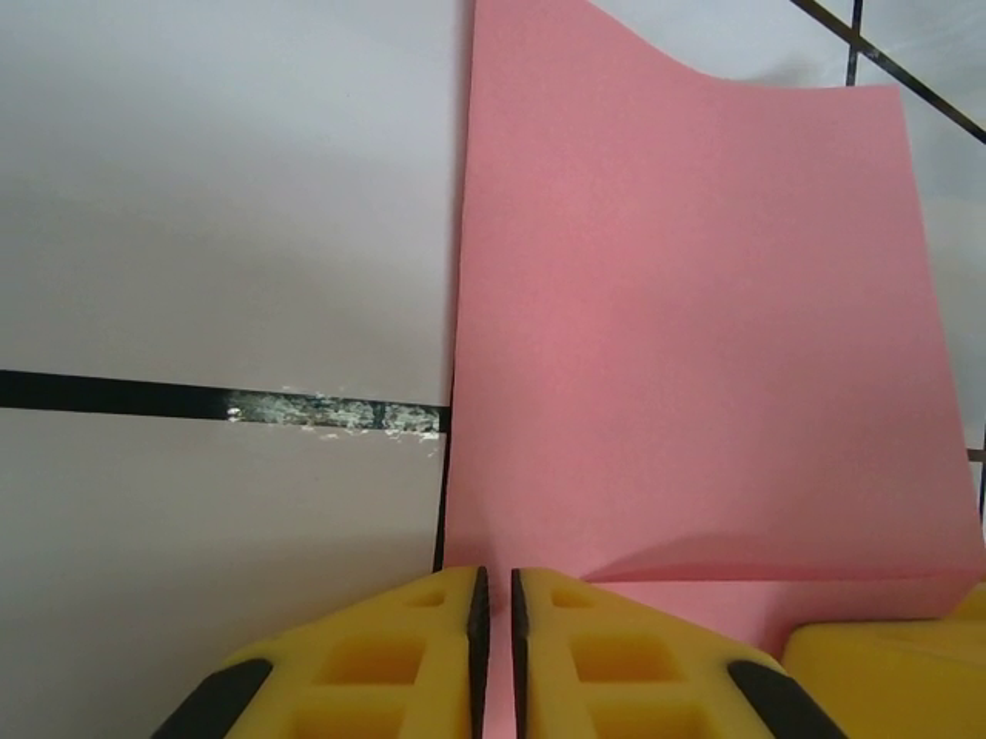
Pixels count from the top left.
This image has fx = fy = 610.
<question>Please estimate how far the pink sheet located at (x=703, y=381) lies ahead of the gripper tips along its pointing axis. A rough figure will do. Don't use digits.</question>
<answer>Four centimetres</answer>
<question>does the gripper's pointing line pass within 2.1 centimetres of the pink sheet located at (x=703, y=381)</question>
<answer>No</answer>
